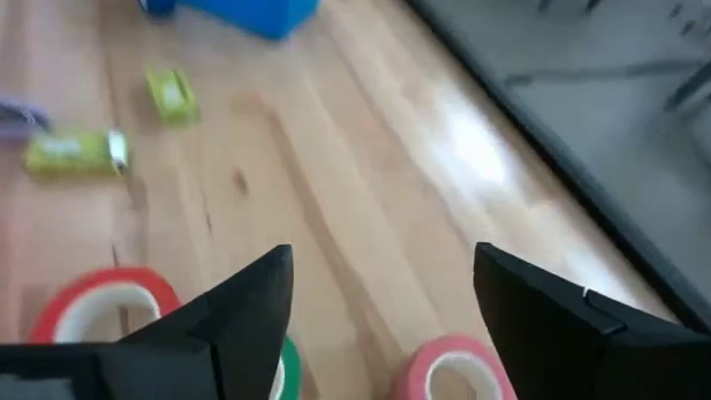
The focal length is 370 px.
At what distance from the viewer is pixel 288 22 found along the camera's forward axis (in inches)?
14.77

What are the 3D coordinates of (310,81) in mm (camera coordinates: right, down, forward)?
(-43, -113, 358)

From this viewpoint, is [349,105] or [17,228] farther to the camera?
[349,105]

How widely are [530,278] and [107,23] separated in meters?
0.411

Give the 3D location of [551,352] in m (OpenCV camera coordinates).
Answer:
(0.039, 0.030, 0.073)

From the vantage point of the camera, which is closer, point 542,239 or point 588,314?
point 588,314

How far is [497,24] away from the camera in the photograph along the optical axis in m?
2.324

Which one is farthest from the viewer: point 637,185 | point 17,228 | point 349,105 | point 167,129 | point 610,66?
point 610,66

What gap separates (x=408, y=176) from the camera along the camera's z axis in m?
0.313

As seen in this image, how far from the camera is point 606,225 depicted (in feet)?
1.083

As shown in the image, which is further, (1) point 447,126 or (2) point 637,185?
(2) point 637,185

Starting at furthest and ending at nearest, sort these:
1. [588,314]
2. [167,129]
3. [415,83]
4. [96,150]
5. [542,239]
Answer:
[415,83]
[542,239]
[167,129]
[96,150]
[588,314]

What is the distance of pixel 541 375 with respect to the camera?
0.077m

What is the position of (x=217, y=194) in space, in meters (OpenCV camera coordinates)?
(-0.096, -0.004, 0.261)

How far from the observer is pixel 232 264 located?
23.3 cm

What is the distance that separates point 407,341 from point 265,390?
0.162 metres

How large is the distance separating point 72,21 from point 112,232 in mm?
232

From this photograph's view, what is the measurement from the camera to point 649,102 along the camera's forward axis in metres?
2.127

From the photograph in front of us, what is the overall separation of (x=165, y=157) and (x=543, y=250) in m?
0.297

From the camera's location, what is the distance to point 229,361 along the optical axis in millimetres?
63

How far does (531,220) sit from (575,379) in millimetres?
274

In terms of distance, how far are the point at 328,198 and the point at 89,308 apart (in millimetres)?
157

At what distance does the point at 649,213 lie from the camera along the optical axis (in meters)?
1.502
